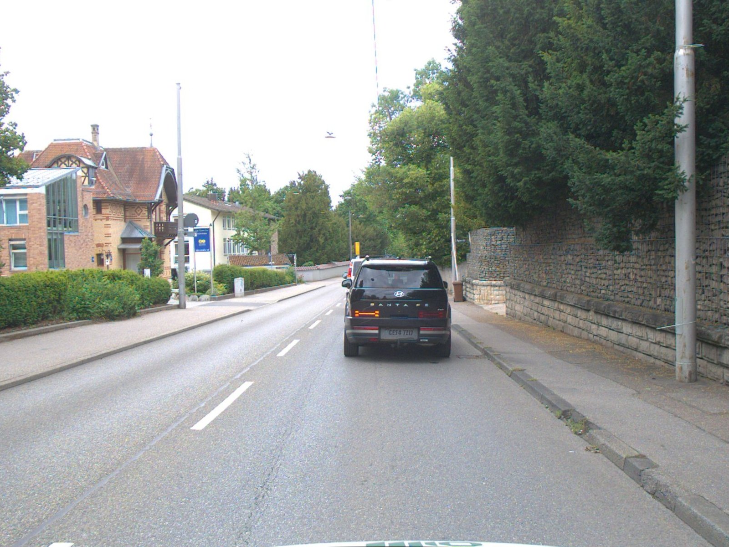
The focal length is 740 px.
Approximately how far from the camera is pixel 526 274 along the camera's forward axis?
2052cm

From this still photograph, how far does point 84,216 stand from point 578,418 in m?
46.0

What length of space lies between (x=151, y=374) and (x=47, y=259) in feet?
113

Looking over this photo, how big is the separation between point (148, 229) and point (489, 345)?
154 ft

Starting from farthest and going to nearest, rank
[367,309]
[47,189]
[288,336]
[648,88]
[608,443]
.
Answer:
[47,189], [288,336], [367,309], [648,88], [608,443]

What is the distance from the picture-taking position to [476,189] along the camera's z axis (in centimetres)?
1850

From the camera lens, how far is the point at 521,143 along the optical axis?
45.2 ft

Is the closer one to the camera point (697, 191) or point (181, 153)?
point (697, 191)

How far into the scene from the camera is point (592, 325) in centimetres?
1379

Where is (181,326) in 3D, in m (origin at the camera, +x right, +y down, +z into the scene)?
(-5.22, 1.45, 21.18)

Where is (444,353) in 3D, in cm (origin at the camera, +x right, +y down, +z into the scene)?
(140, 134, 1282)

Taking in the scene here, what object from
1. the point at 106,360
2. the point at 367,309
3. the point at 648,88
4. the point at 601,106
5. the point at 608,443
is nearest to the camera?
the point at 608,443

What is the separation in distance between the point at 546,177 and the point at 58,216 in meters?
37.4

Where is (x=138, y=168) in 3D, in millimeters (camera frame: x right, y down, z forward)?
(-17769, -7816, 58280)

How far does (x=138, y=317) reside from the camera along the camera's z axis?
2510 cm

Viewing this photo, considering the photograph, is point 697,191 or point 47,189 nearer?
point 697,191

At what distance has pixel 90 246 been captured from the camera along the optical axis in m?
48.9

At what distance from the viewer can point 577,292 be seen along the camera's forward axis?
602 inches

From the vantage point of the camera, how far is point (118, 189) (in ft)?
181

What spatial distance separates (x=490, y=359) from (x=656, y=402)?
4.92 m

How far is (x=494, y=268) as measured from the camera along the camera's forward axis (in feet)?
95.3

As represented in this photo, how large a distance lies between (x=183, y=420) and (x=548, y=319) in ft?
38.1

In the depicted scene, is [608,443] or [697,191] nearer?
[608,443]
